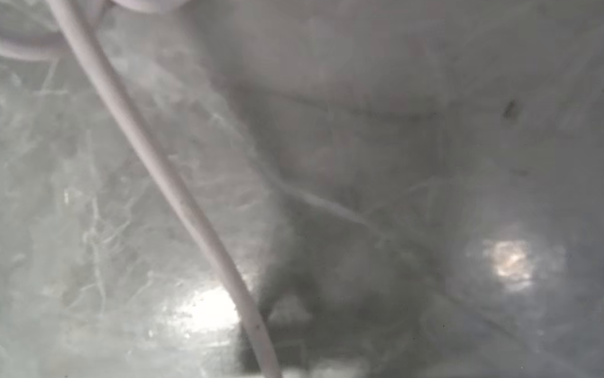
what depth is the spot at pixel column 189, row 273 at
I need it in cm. 10
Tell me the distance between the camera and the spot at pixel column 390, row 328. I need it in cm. 9
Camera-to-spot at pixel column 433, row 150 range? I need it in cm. 8
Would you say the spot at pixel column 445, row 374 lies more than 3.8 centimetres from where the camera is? yep
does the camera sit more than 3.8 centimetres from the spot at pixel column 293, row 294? yep
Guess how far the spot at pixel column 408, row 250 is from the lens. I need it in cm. 9
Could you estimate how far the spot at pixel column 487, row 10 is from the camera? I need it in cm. 7
